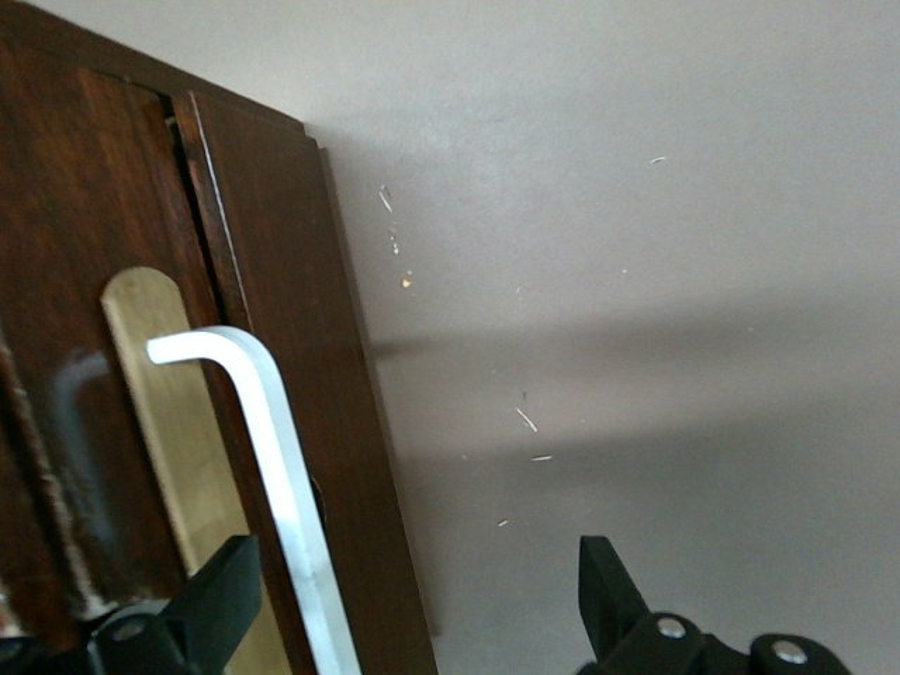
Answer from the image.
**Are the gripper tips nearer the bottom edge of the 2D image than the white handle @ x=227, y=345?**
yes

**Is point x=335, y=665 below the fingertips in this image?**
yes

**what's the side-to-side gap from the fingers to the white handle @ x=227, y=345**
5.2cm left

